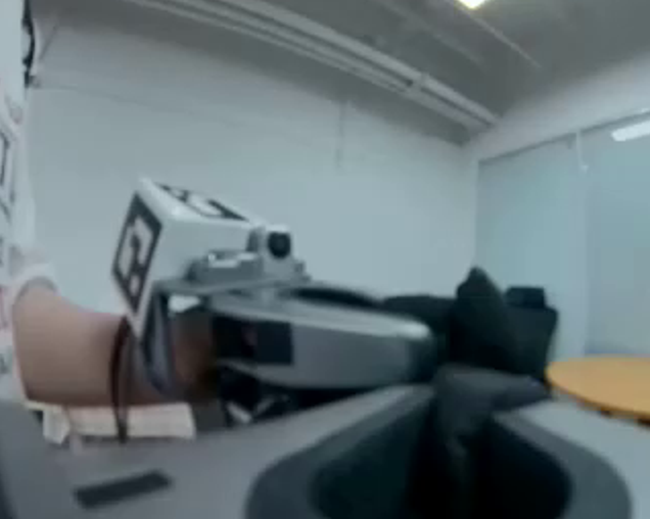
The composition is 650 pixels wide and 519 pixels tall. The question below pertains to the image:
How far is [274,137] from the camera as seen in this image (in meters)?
2.314

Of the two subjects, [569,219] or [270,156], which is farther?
[270,156]

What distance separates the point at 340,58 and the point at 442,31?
3.338ft

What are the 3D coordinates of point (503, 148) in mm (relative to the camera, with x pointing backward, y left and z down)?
(-2299, -1526, -1010)

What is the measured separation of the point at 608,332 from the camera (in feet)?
4.391

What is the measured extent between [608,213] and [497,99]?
1.658m

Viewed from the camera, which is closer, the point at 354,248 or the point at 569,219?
the point at 569,219

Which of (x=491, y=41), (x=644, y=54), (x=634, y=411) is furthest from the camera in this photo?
(x=491, y=41)

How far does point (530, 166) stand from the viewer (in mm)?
2020

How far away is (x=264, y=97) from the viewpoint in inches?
90.84

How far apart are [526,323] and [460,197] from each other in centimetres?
144.4

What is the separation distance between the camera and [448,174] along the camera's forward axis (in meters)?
2.715

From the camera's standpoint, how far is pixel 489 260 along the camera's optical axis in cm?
238.0

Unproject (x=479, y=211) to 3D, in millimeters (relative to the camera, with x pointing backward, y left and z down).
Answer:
(-2551, -1386, -444)

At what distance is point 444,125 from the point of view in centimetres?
276.9

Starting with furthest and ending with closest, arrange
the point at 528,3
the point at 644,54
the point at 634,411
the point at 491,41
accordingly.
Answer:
the point at 491,41 → the point at 528,3 → the point at 644,54 → the point at 634,411

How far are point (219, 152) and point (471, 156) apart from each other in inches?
88.01

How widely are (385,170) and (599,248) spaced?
179.5cm

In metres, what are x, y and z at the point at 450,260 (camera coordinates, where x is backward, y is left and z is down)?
(-2.631, -1.118, 0.017)

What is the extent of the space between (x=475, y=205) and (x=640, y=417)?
2.343 metres

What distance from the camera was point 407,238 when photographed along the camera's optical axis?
8.312 ft

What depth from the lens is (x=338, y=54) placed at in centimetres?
203.1
